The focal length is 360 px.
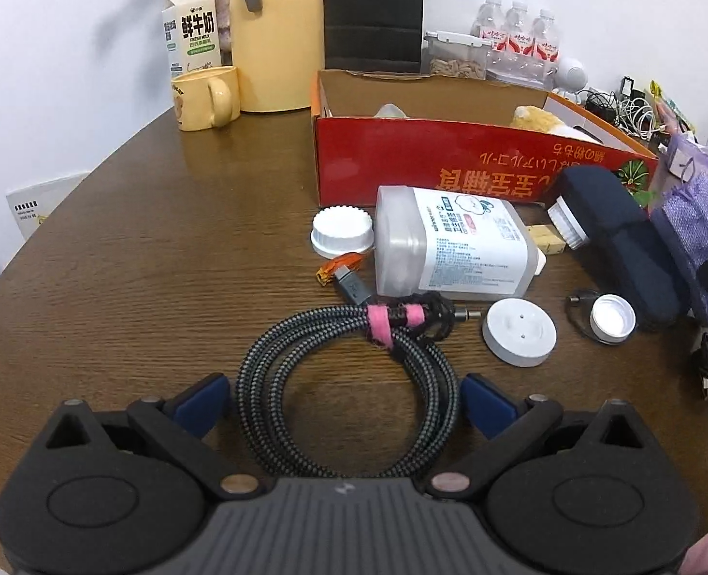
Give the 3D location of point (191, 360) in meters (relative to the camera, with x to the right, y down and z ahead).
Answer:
(-0.081, 0.036, 0.165)

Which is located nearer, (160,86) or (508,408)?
(508,408)

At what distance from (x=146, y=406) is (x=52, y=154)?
1.06m

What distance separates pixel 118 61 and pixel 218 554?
917 millimetres

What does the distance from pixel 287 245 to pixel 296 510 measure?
0.20 metres

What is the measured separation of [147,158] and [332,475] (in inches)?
16.31

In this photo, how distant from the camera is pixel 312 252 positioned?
0.23 metres

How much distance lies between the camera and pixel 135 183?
1.034 ft

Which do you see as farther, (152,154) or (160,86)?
(160,86)

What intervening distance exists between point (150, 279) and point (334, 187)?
142 millimetres

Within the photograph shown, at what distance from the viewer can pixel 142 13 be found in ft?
1.64

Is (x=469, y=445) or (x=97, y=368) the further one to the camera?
(x=97, y=368)

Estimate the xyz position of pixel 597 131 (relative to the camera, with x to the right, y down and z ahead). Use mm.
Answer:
(286, -183, 324)

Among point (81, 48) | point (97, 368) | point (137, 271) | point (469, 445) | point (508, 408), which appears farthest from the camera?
point (81, 48)

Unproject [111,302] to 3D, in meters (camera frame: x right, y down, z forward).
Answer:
(-0.154, 0.009, 0.192)

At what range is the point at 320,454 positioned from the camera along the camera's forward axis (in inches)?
5.26

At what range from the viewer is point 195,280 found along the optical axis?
20.7cm

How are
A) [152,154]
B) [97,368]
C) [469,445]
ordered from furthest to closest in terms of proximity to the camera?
[152,154] > [97,368] > [469,445]

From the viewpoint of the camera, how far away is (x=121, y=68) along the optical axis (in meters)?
0.58

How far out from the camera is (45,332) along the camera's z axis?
17.1 cm

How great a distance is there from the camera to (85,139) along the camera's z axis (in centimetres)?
67.7

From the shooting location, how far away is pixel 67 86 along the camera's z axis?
1.874 feet

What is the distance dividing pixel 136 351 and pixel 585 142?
34.3cm
